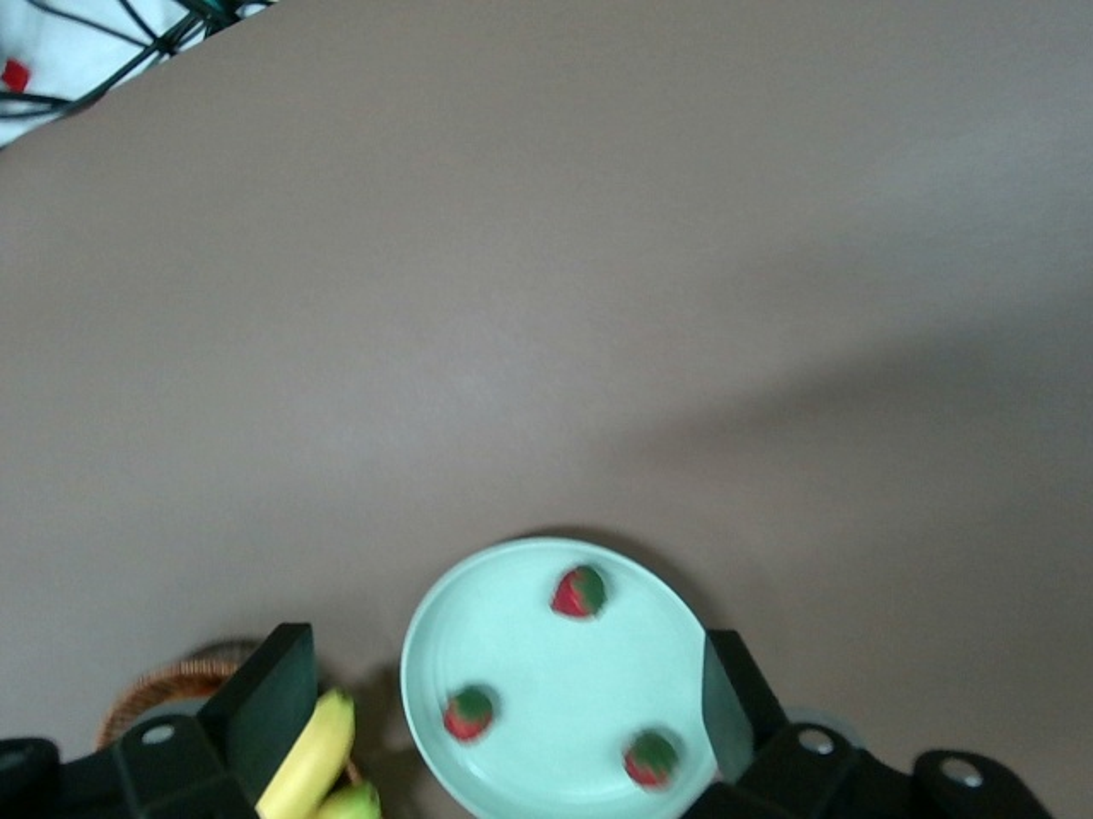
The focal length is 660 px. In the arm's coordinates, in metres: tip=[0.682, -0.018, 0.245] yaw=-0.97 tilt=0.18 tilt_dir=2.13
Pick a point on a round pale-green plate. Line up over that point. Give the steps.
Round pale-green plate: at (531, 666)
Where the gripper would land: (605, 486)
Offset right in the picture ≈ -0.049 m
Offset up in the picture ≈ -0.116 m
Picture right, in the arm's axes = (cos(yaw), sin(yaw)) = (cos(-0.97), sin(-0.97)) = (0.565, -0.825)
Picture up, in the arm's axes = (-sin(yaw), cos(yaw)) = (0.825, 0.565)
Move = offset right × picture right + offset up × picture up = -0.049 × (0.565, -0.825) + (-0.116) × (0.825, 0.565) = (-0.123, -0.025) m
New position = tip + move = (0.682, -0.018) + (-0.123, -0.025) = (0.559, -0.043) m
Distance to move = √((-0.123)² + (-0.025)²) = 0.126 m
Lined up before the move (within 0.02 m)? 0.126 ≥ 0.02, so no
